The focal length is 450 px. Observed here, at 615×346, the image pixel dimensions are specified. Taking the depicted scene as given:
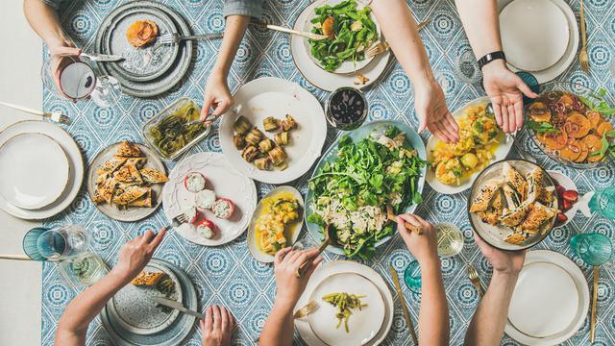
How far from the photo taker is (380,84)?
2363 mm

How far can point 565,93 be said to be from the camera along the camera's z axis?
7.36 feet

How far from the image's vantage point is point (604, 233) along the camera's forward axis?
91.5 inches

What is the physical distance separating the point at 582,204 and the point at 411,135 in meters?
0.94

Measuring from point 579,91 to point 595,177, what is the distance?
445mm

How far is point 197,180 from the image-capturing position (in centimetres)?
231

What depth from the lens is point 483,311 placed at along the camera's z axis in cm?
218

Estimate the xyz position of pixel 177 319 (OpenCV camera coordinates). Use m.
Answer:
(-0.68, 0.77, 2.38)

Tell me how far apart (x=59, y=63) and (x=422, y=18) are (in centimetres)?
187

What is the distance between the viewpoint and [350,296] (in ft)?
7.39

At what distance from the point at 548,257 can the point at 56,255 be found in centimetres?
247

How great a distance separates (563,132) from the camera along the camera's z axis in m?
2.23

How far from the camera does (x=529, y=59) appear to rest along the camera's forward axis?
7.41 feet

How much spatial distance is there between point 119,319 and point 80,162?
33.5 inches

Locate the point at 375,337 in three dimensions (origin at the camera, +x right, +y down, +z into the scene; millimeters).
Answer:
(339, 824, 2264)

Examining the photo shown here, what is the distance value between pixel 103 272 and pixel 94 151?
2.12ft

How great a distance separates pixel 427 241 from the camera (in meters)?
2.10

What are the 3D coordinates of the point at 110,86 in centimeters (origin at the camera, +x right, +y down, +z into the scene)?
(-103, -46, 238)
